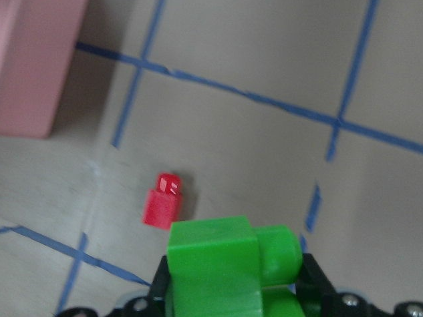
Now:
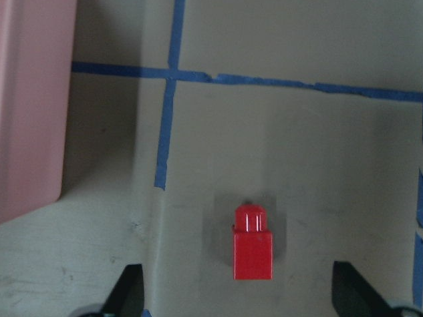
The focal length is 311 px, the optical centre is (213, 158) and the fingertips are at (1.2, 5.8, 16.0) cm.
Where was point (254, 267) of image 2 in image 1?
[159, 218]
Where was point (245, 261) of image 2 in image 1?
[153, 212]
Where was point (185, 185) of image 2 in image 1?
[132, 149]
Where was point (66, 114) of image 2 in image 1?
[63, 76]
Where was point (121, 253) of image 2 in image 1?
[76, 187]
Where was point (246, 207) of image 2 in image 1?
[166, 174]
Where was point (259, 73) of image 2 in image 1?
[204, 74]
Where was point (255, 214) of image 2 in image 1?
[171, 180]
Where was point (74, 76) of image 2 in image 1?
[76, 52]
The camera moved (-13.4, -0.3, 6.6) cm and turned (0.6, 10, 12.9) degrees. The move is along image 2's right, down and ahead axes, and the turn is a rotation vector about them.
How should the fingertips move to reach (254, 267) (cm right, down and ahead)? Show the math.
Same point in image 1: (159, 218)
Lens distortion: small
With the camera's turn undone = (159, 218) rotated by (-0.6, -10, -12.9) degrees = (117, 241)
Shift in x = 117 - 254 = -137 px
Pixels from centre = 117 - 213 = -96 px
Depth = (focal length × move right - pixels from centre × move ahead) / shift = (311 × (-13.4) - (-96) × 6.6) / (-137) = (-4167.4 - (-633.6)) / (-137) = -3533.8 / (-137) = 25.8 cm
Right of the camera = (x - centre x) × depth / focal length = (254 - 213) × 25.8 / 311 = 3.4 cm
Down from the camera = (y - centre y) × depth / focal length = (267 - 158) × 25.8 / 311 = 9.0 cm
Offset = (right, down, depth) - fingertips = (3.4, 9.0, 25.8) - (1.2, 5.8, 16.0) = (2.2, 3.2, 9.8) cm
If I closed now, would that point be between the fingertips? no
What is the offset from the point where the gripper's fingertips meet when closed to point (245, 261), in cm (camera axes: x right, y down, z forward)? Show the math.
Same point in image 1: (153, 212)
Lens distortion: small
With the camera's turn undone = (153, 212) rotated by (-0.6, -10, -12.9) degrees = (109, 237)
Shift in x = 109 - 245 = -136 px
Pixels from centre = 109 - 213 = -104 px
Depth = (focal length × move right - pixels from centre × move ahead) / shift = (311 × (-13.4) - (-104) × 6.6) / (-136) = (-4167.4 - (-686.4)) / (-136) = -3481 / (-136) = 25.6 cm
Right of the camera = (x - centre x) × depth / focal length = (245 - 213) × 25.6 / 311 = 2.6 cm
Down from the camera = (y - centre y) × depth / focal length = (261 - 158) × 25.6 / 311 = 8.5 cm
Offset = (right, down, depth) - fingertips = (2.6, 8.5, 25.6) - (1.2, 5.8, 16.0) = (1.4, 2.7, 9.6) cm
If I closed now, would that point be between the fingertips? no
